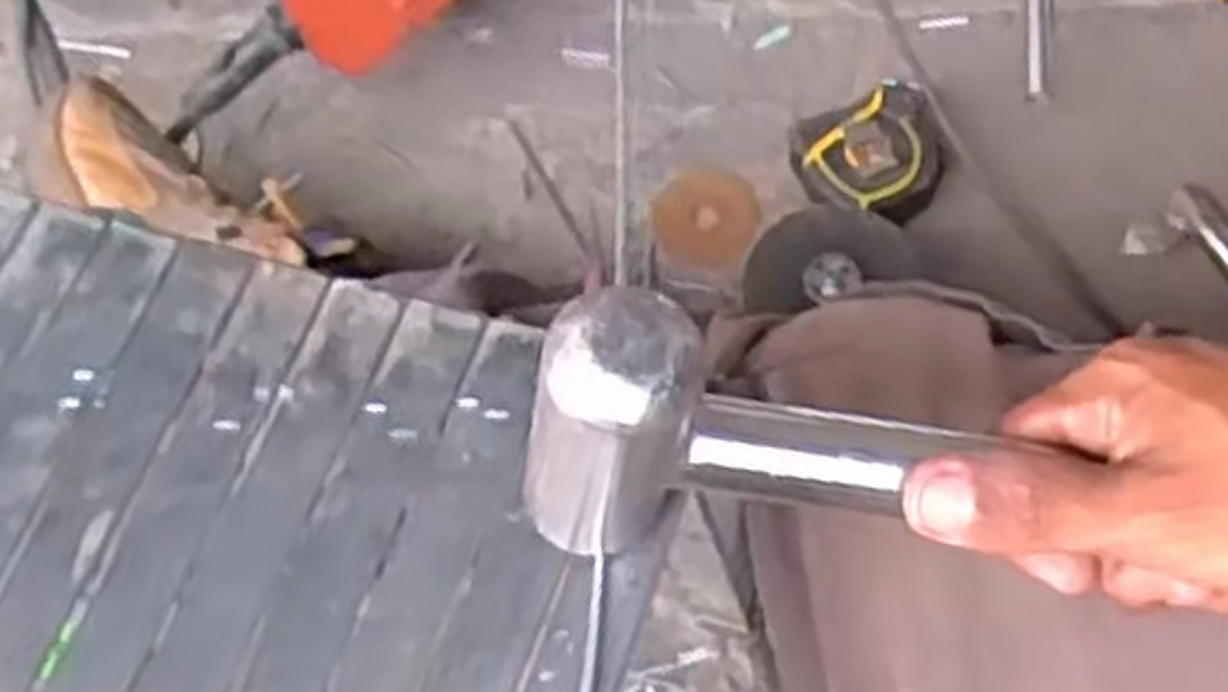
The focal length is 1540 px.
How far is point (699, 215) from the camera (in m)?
0.923
